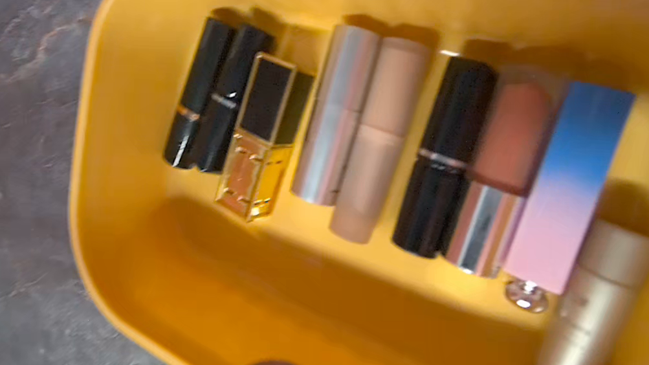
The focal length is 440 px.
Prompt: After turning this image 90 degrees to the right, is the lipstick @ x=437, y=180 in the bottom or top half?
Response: bottom

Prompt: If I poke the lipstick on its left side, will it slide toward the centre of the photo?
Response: no

